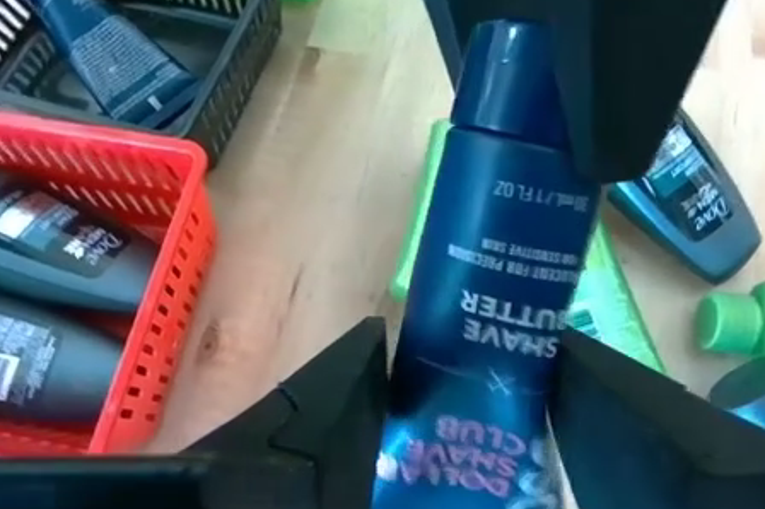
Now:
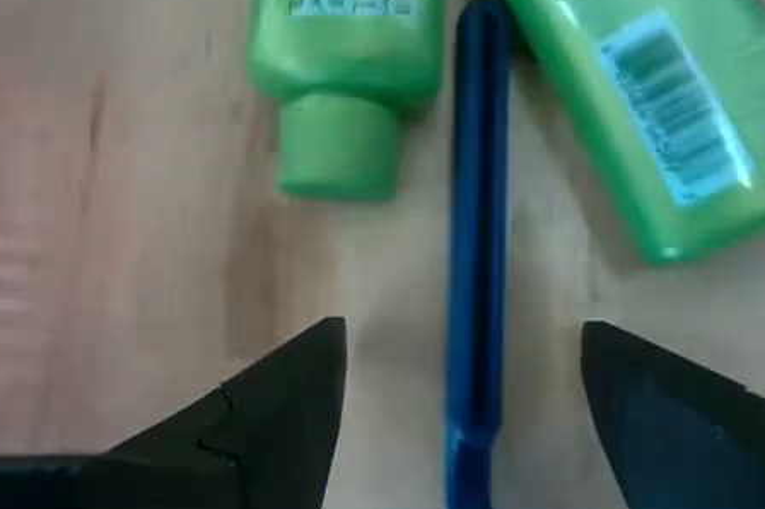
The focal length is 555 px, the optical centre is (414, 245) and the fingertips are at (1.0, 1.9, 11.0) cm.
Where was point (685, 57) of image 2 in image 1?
[594, 323]
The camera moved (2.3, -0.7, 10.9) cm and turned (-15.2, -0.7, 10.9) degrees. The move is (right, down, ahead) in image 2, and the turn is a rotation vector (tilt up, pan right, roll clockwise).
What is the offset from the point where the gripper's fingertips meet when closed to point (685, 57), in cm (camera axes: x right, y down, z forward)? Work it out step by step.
Same point in image 1: (594, 323)
Lens distortion: small
With the camera's turn undone = (594, 323) rotated by (15.2, 0.7, -10.9) degrees = (600, 139)
Disparity in x = 600 - 685 = -85 px
Pixels from centre = 600 - 414 = 186 px
Depth = (focal length * move right - pixels from centre * move ahead) / disparity = (555 * 2.3 - 186 * 10.9) / (-85) = (1276.5 - 2027.4) / (-85) = -750.9 / (-85) = 8.8 cm
Right of the camera = (x - centre x) * depth / focal length = (685 - 414) * 8.8 / 555 = 4.3 cm
Down from the camera = (y - centre y) * depth / focal length = (57 - 245) * 8.8 / 555 = -3.0 cm
From the fingertips = (right, down, depth) - fingertips = (4.3, -3.0, 8.8) - (1.0, 1.9, 11.0) = (3.3, -4.9, -2.2) cm
Is that point where the fingertips would close? no
